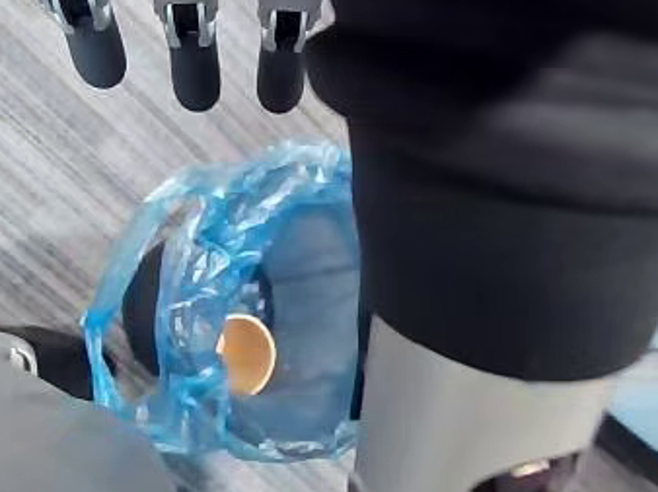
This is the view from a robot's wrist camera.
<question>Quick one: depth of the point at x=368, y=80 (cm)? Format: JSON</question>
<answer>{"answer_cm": 6.1}</answer>
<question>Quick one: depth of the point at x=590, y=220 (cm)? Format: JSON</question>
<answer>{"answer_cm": 6.2}</answer>
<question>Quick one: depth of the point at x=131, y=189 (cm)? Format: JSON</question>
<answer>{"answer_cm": 58.2}</answer>
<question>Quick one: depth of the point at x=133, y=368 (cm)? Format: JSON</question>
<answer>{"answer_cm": 57.2}</answer>
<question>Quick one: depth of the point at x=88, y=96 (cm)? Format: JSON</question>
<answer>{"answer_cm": 56.3}</answer>
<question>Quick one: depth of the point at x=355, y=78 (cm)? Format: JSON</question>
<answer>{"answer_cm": 6.2}</answer>
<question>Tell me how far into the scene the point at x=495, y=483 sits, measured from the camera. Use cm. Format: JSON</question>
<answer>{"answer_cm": 8.7}</answer>
